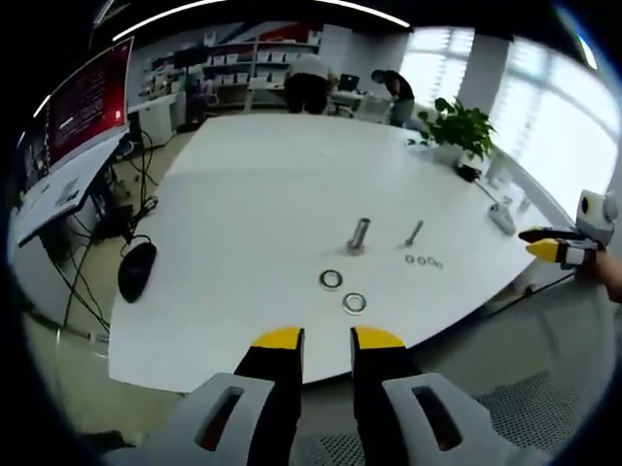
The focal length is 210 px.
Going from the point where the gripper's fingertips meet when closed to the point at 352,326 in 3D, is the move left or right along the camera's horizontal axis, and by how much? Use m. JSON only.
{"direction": "right", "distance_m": 0.041}

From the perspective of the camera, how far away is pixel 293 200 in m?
0.430

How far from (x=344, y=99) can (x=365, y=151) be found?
2617 millimetres

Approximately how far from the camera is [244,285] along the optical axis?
275mm

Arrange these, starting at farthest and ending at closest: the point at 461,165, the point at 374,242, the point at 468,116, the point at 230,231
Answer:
the point at 461,165 → the point at 468,116 → the point at 374,242 → the point at 230,231

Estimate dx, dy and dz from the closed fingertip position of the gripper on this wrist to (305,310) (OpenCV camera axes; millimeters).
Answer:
(-23, 48, 143)

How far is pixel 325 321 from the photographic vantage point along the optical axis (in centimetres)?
26.0

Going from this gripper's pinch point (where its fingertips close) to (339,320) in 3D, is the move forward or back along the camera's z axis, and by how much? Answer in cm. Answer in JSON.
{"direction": "forward", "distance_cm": 13.9}

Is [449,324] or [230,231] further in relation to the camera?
[230,231]

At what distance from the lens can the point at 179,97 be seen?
6.974 feet

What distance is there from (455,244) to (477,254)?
0.253 feet

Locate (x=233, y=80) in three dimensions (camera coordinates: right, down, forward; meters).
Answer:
(-2.005, -3.490, 3.238)

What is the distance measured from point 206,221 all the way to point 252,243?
112 millimetres

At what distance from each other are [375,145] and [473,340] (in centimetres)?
79.7

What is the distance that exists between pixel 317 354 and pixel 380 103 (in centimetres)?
265.1

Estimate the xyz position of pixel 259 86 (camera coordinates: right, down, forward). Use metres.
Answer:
(-0.846, -1.984, 2.083)

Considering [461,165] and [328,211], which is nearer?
[328,211]

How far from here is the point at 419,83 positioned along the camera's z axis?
99.61 inches

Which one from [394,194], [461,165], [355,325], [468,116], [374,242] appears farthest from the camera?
[461,165]

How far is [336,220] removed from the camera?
0.406 metres

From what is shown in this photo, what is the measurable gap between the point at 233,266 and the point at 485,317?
461 millimetres

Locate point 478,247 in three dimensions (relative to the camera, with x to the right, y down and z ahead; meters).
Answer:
(0.411, 0.025, 0.437)

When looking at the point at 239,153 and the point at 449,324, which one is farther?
the point at 239,153

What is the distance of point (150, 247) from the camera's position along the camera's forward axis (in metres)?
0.264

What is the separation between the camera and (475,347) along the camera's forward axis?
241 millimetres

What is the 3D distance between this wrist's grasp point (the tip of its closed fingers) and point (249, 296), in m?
0.177

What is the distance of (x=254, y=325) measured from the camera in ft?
0.781
